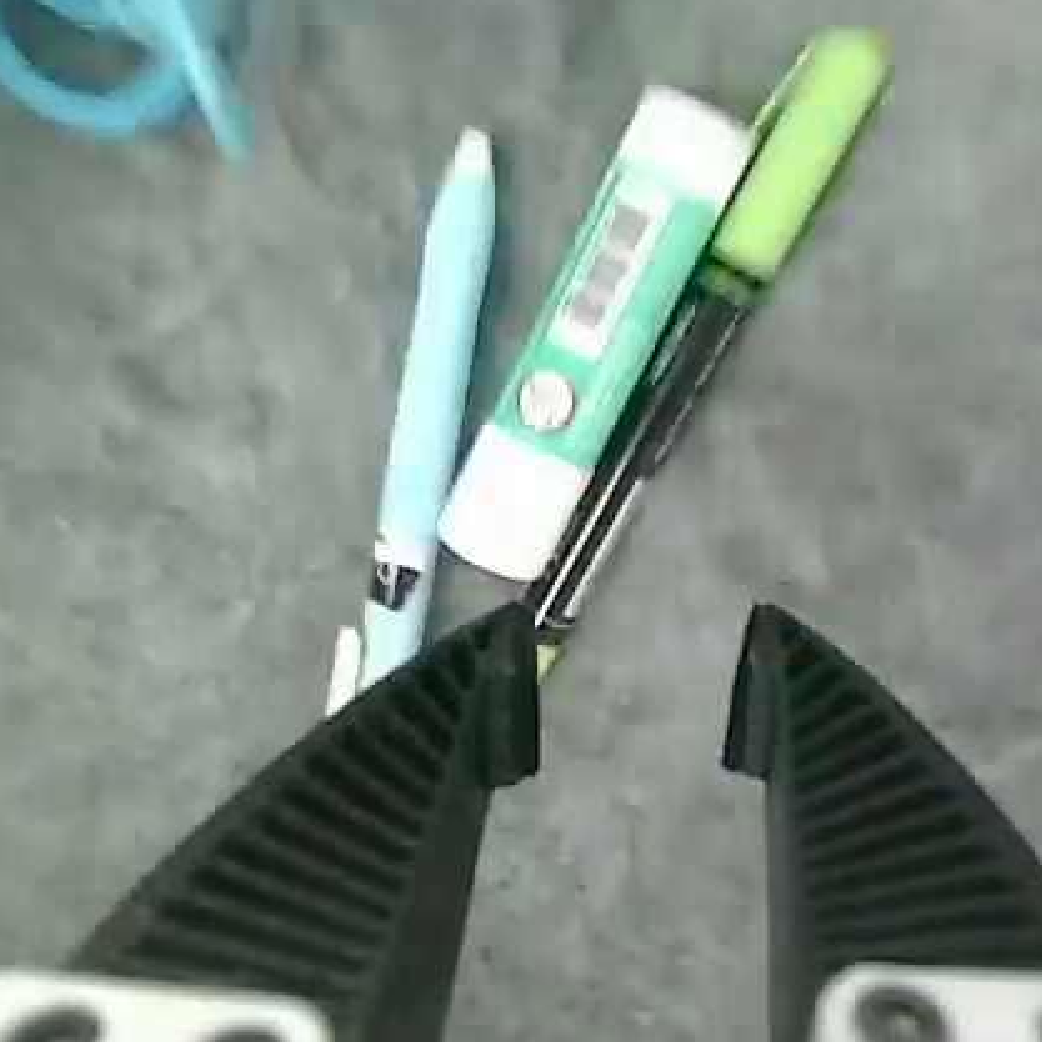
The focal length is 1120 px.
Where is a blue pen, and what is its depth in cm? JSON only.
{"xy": [421, 426], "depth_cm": 18.9}
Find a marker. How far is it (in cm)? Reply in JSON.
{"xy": [683, 376], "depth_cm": 18.7}
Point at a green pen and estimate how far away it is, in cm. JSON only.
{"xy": [803, 141], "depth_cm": 18.2}
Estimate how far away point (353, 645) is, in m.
0.198
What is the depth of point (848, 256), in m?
0.195
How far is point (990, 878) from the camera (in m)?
0.091
